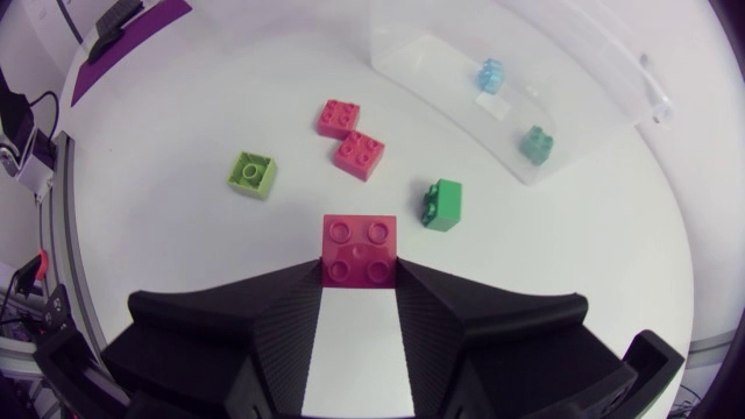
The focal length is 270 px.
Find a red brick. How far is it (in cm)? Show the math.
Pixel: (360, 248)
Edges: (321, 251), (396, 251)
Apparent size = 396 - 321 = 75 px
Physical size ≈ 3.0 cm
Distance = focal length * physical size / apparent size = 270 * 3.0 / 75 = 10.8 cm
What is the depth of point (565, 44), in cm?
37.5
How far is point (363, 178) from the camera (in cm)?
22.2
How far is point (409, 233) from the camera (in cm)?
21.0
